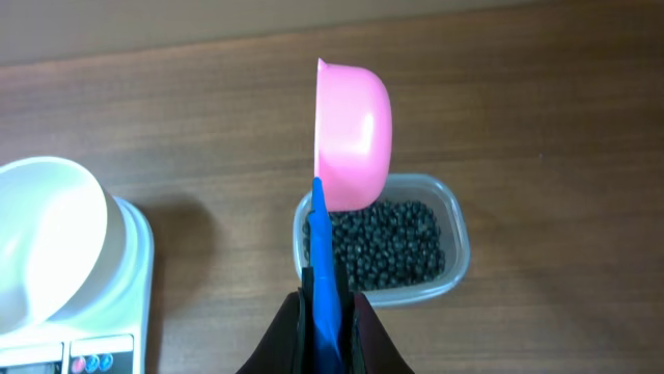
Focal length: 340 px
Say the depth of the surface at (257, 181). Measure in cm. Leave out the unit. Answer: 42.4
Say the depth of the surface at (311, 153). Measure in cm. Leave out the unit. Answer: 43.5
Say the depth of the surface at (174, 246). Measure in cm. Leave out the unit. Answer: 39.7
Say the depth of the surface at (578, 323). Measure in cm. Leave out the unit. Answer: 34.3
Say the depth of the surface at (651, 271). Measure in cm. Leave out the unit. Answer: 35.8
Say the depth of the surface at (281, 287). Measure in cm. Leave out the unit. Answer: 37.3
